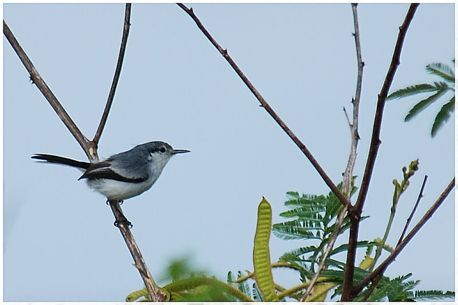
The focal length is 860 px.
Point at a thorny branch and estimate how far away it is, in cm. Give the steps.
Position in the image: (93, 145)
Edge pixels: (3, 22), (157, 298)
Span in the image = √((157 − 3)² + (298 − 22)²) = 316 px
Physical span ≈ 25.8 cm
Distance = focal length × physical span ÷ span in the image = 860 × 25.8 ÷ 316 = 70.2 cm
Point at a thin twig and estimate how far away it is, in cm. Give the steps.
Position in the image: (351, 157)
Edge pixels: (303, 301), (355, 3)
Span in the image = √((355 − 303)² + (301 − 3)²) = 303 px
Physical span ≈ 18.8 cm
Distance = focal length × physical span ÷ span in the image = 860 × 18.8 ÷ 303 = 53.4 cm
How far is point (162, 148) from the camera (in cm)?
107.9
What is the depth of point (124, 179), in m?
0.98
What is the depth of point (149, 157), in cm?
104.7
